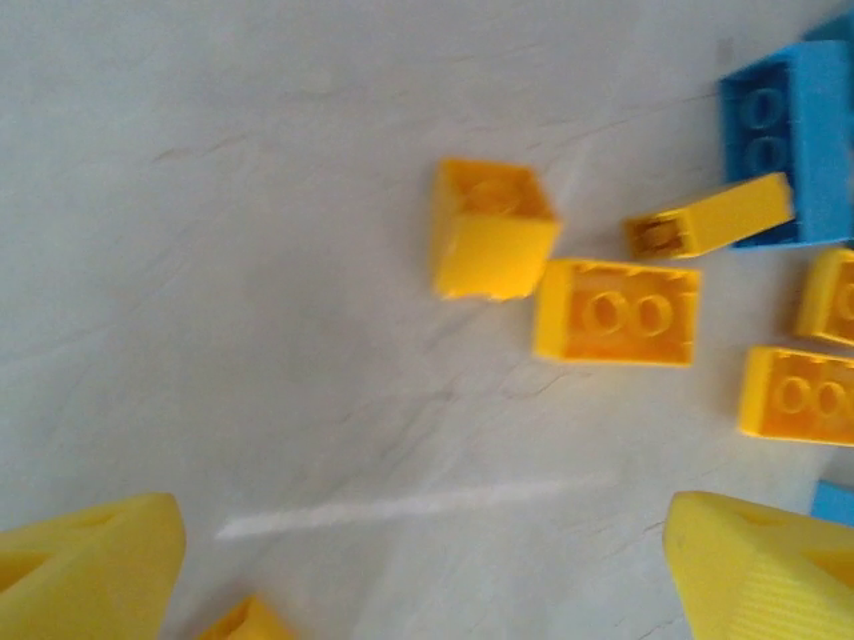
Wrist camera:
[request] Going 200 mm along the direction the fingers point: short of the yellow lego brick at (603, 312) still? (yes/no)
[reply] No.
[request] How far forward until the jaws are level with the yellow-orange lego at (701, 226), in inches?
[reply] 3.4 in or so.
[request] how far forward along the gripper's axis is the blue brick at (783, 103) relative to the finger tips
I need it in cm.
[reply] 11.7 cm from the fingertips.
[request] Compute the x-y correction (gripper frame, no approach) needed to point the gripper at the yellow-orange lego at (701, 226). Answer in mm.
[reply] Go 85 mm to the right and 29 mm up.
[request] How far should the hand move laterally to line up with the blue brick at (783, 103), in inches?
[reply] Probably 4.7 in to the right.
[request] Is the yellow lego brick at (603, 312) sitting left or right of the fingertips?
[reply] Going by the photo, right.
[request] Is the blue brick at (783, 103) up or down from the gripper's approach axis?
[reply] To aim directly at the blue brick at (783, 103), the end effector must shift, in its own frame, up.
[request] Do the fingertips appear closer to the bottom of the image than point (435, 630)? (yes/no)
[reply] No.
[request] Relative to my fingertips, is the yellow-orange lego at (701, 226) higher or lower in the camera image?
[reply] The yellow-orange lego at (701, 226) is higher in the camera image.
